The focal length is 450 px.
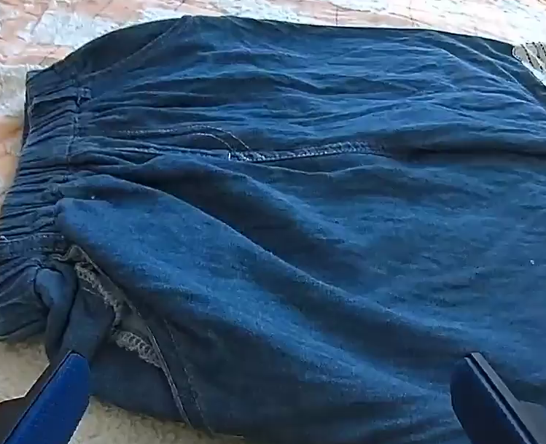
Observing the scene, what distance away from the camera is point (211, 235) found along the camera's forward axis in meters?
0.19

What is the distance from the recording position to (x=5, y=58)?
32.8 centimetres

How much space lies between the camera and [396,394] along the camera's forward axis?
0.14 meters

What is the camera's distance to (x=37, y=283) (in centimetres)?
15.7

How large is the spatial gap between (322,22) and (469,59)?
149mm

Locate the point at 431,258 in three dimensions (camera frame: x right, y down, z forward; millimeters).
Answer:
(76, 17, 206)

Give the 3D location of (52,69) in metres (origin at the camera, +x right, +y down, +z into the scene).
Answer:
(-0.155, -0.108, 0.276)

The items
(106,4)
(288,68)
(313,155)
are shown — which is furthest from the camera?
(106,4)

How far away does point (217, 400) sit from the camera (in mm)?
140

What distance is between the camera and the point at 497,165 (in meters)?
0.26

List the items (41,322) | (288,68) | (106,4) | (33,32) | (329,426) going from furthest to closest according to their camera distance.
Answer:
(106,4), (33,32), (288,68), (41,322), (329,426)

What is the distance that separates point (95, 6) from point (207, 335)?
0.41 metres

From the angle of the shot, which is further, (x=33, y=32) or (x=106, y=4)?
(x=106, y=4)

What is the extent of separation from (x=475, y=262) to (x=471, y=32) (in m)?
0.36

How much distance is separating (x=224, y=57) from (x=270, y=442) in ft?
0.87

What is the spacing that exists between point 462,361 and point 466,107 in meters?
0.27

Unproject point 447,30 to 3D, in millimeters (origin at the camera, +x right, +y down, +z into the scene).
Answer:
(192, -212, 435)

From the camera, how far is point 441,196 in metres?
0.23

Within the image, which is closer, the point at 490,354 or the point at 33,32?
the point at 490,354

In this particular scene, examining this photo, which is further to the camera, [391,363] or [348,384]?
[391,363]

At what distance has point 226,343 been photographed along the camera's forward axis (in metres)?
0.14

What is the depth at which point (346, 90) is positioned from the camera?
31.6 cm

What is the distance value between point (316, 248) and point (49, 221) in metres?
0.12
